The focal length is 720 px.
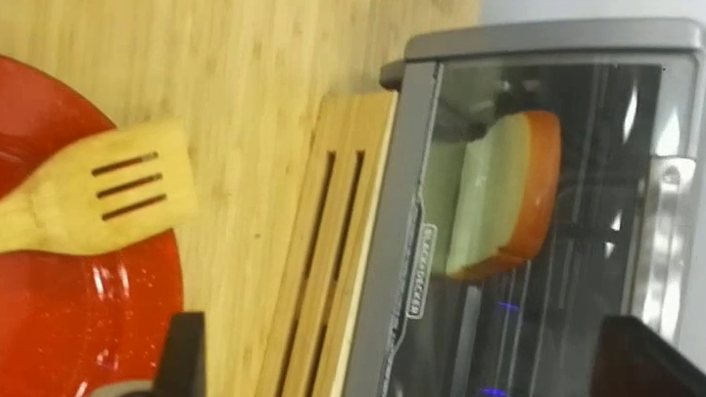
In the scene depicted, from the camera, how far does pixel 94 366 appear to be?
37.7 centimetres

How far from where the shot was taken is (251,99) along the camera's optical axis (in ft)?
1.660

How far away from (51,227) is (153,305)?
95 millimetres

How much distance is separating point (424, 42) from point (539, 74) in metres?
0.087

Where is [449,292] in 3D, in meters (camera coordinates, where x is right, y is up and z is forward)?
(0.072, -0.071, 0.546)

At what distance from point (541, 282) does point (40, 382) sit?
34.7 cm

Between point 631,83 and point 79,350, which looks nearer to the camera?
point 79,350

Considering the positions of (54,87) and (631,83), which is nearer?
(54,87)

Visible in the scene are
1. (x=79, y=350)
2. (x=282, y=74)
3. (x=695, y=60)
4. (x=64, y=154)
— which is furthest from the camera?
(x=282, y=74)

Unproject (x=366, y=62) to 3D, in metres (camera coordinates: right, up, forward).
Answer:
(0.010, 0.114, 0.619)

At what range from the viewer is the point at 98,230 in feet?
1.104

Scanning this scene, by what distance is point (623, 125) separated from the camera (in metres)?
0.446

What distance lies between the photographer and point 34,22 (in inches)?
14.65

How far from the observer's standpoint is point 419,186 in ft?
1.578

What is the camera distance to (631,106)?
1.453ft

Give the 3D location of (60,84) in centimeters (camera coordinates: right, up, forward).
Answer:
(-14.9, 5.8, 35.7)

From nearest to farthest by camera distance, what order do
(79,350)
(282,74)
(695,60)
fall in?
1. (79,350)
2. (695,60)
3. (282,74)

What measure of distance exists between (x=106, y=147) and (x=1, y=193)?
0.190 ft

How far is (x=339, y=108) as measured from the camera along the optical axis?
0.550 meters

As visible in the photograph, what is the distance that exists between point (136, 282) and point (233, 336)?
0.107m

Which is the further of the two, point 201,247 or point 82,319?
point 201,247

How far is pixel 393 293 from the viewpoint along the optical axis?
1.504 feet

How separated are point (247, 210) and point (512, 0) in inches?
22.17
